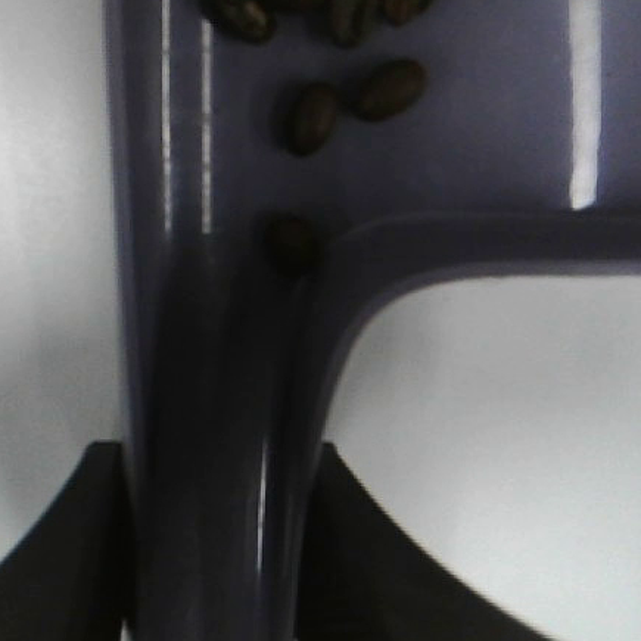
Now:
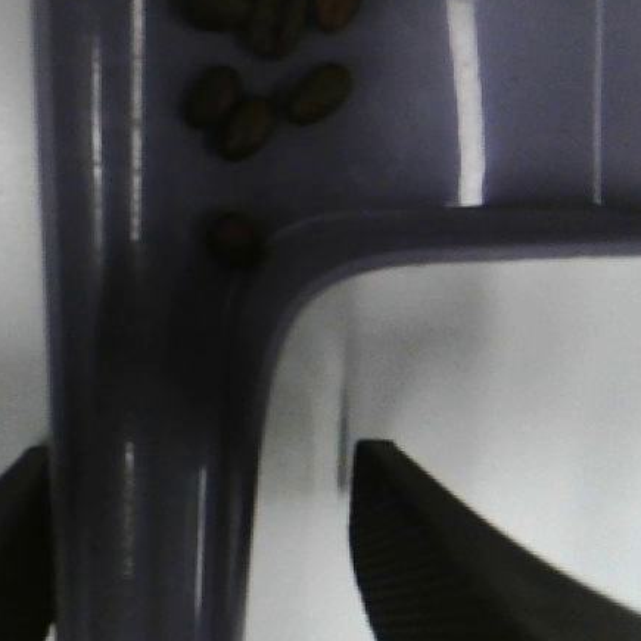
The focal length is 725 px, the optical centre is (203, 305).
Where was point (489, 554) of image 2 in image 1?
on the gripper
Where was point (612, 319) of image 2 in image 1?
out of view
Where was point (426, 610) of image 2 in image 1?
on the gripper
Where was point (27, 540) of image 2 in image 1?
on the gripper
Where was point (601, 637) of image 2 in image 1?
on the gripper
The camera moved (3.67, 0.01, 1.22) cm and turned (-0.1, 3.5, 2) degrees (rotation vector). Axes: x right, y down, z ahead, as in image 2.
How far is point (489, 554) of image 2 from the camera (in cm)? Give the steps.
Same point in image 1: it moves with the camera, so can't triangulate
Estimated depth ≈ 8.4 cm
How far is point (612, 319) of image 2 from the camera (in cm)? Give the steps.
Same point in image 1: out of view, so can't triangulate
Estimated depth ≈ 13.7 cm
